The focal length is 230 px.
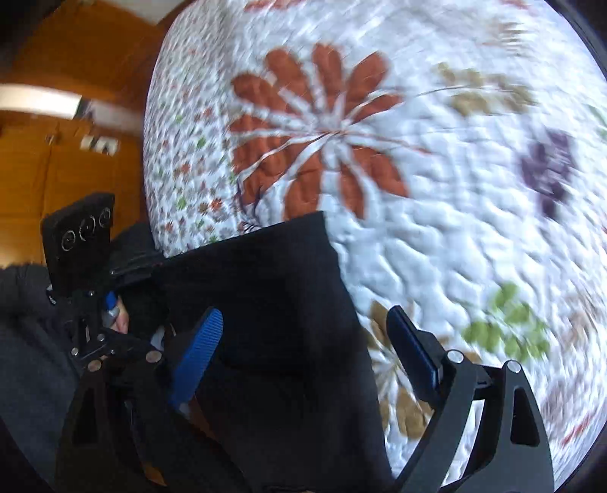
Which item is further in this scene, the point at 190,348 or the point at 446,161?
the point at 446,161

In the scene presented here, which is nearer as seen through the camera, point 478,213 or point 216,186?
point 478,213

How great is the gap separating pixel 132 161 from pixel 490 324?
5.415 ft

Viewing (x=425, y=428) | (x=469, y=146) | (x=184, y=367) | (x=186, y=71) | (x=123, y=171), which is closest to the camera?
(x=184, y=367)

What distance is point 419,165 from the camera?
0.12 m

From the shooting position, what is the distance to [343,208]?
14.5 cm

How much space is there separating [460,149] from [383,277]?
0.323 feet

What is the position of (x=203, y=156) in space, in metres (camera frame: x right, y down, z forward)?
(-0.093, -0.084, 0.188)

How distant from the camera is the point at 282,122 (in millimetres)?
156

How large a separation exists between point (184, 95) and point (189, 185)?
0.12 m

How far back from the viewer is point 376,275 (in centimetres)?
14.2

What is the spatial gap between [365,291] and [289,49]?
8.03 inches

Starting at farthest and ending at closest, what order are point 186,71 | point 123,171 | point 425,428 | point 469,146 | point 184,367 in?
point 123,171 > point 186,71 > point 425,428 > point 469,146 > point 184,367

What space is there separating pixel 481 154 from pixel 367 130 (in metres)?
0.08

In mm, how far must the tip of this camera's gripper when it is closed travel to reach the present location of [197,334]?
64

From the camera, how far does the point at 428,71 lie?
0.366ft

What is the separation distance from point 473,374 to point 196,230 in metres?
0.22

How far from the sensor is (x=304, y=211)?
15.6 cm

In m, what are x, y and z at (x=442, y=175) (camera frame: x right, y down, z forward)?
(0.084, -0.045, 0.121)

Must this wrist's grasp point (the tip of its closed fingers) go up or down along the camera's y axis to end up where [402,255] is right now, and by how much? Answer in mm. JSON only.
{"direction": "up", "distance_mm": 32}

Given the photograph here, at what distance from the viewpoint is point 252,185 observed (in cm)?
17.2

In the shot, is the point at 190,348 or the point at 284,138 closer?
the point at 190,348

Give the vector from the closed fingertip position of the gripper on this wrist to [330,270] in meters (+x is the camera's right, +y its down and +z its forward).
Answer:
(0.015, -0.022, 0.015)

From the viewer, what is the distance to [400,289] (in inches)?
5.43

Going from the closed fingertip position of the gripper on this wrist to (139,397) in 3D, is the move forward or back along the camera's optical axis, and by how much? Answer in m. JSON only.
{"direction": "back", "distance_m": 0.082}

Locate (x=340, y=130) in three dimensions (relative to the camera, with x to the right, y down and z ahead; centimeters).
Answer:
(2.4, -7.9, 14.1)

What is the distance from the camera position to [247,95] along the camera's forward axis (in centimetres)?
16.3
